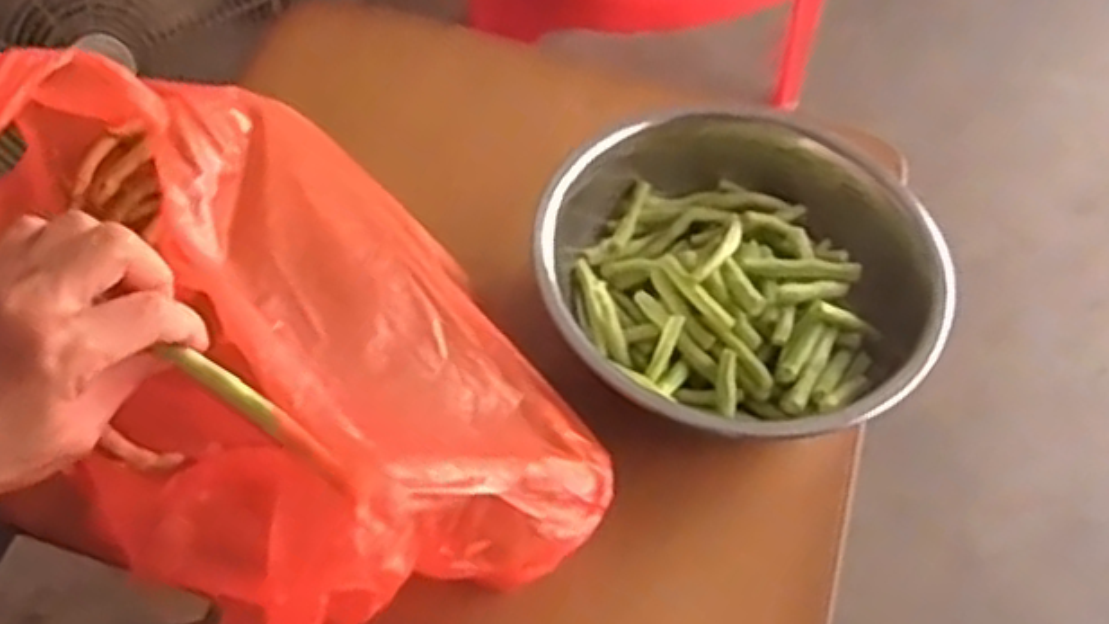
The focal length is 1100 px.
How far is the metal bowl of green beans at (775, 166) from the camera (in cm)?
65.2
